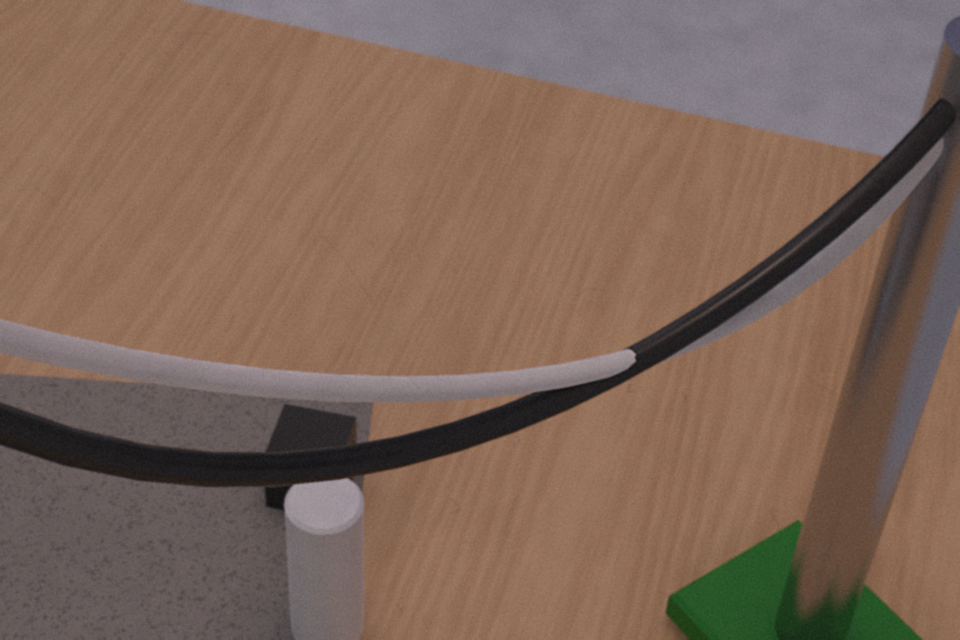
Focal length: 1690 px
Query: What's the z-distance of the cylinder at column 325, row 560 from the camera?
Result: 58 centimetres
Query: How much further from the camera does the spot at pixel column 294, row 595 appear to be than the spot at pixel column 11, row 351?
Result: 31 centimetres
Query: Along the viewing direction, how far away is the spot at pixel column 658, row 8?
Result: 208 centimetres
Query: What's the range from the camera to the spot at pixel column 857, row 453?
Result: 53 centimetres
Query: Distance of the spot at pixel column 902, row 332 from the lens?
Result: 49 centimetres
